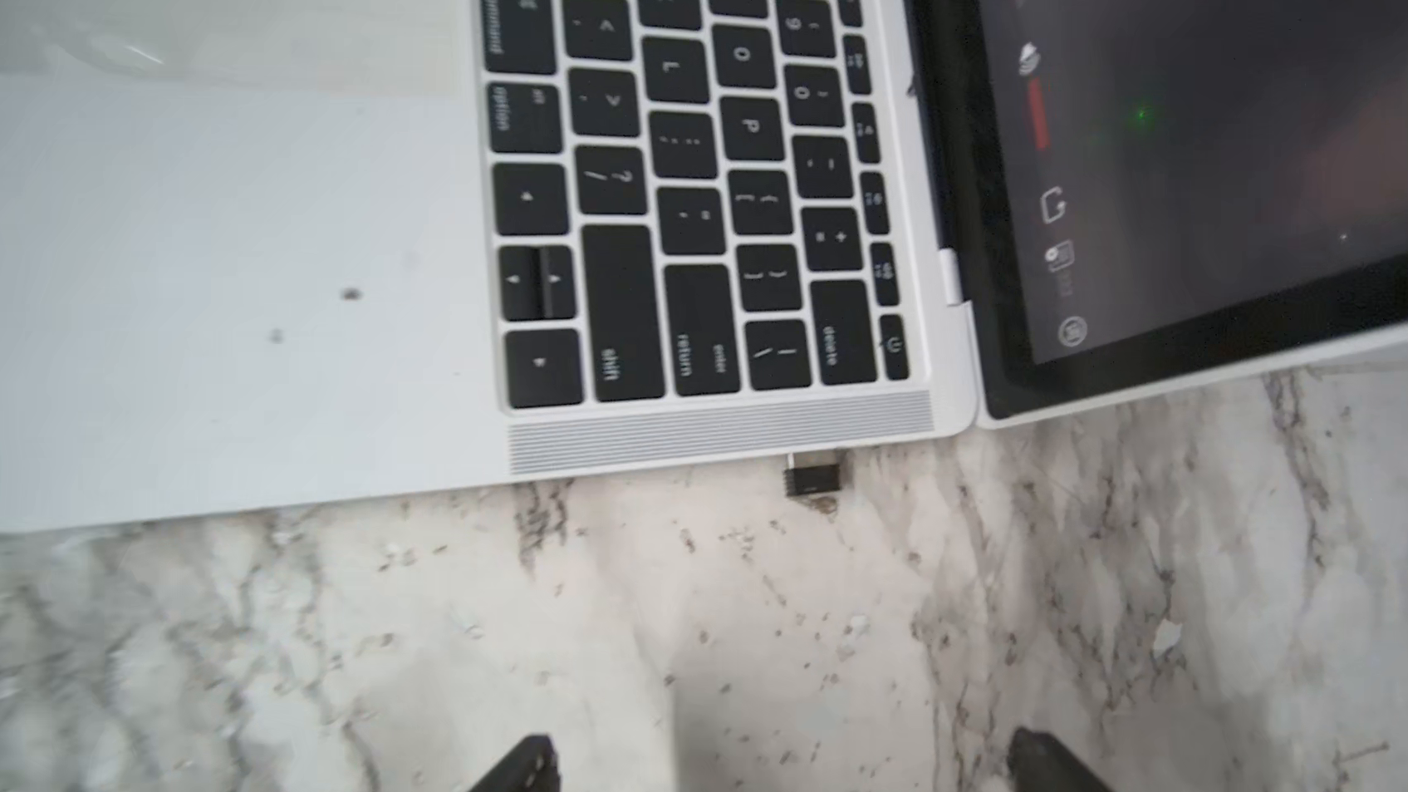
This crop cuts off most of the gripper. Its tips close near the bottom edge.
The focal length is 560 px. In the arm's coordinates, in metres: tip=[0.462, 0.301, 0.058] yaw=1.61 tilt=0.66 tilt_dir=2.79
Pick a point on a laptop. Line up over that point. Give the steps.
Laptop: pixel (230, 302)
Spot straight below the gripper: (726, 701)
Error right in the image: about -0.105 m
Error up in the image: about 0.080 m
Image right, in the arm's axes = (cos(yaw), sin(yaw)) = (cos(1.61), sin(1.61)) = (-0.039, 0.999)
Image up, in the arm's axes = (-sin(yaw), cos(yaw)) = (-0.999, -0.039)
Move = error right * image right + error up * image up = -0.105 * (-0.039, 0.999) + 0.080 * (-0.999, -0.039) = (-0.076, -0.108) m
Target = tip + move = (0.462, 0.301) + (-0.076, -0.108) = (0.386, 0.193) m
Distance to move = sqrt((-0.076)^2 + (-0.108)^2) = 0.132 m
Lined up before the move (within 0.02 m)? 0.132 >= 0.02, so no
